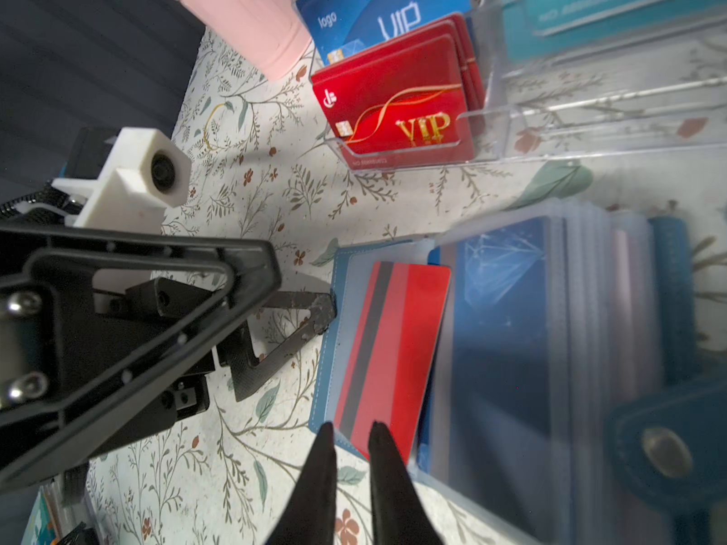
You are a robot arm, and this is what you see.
**Question:** From the camera, how far is the point at <231, 516>, in cm?
**Answer:** 20.8 cm

**Question:** closer to camera: the point at <715, 362> or the point at <349, 524>?
**Answer:** the point at <715, 362>

**Question:** The point at <225, 80>: how much farther than the point at <430, 116>, in cm?
**Answer:** 25.2 cm

**Question:** which one closer to camera, the point at <534, 270> or the point at <329, 386>?
**Answer:** the point at <534, 270>

